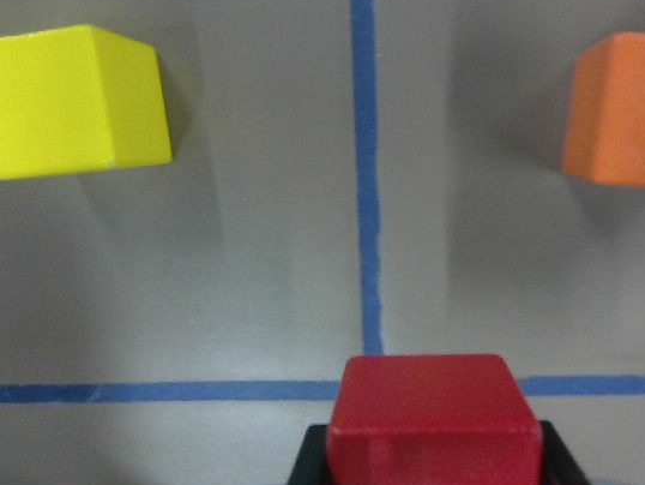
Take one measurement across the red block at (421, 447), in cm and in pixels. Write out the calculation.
Real size ≈ 4.9 cm
Edges: (327, 447), (541, 447)
Apparent size = 541 - 327 = 214 px
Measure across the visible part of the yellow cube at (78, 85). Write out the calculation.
Real size ≈ 4.9 cm
Edges: (73, 27), (86, 170)
Apparent size = √((86 - 73)² + (170 - 27)²) = 144 px
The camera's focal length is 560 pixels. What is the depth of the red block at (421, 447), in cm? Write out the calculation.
Distance from the camera = focal length × real size / apparent size = 560 × 4.9 / 214 = 12.8 cm
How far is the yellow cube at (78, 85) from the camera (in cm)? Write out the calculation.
Distance from the camera = focal length × real size / apparent size = 560 × 4.9 / 144 = 19.1 cm
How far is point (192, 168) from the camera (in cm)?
24.8
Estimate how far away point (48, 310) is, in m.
0.267
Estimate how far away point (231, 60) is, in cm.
23.7
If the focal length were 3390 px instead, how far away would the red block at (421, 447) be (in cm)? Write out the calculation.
Distance from the camera = focal length × real size / apparent size = 3390 × 4.9 / 214 = 77.6 cm
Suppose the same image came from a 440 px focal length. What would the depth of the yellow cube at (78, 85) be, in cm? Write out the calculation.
Distance from the camera = focal length × real size / apparent size = 440 × 4.9 / 144 = 15.0 cm
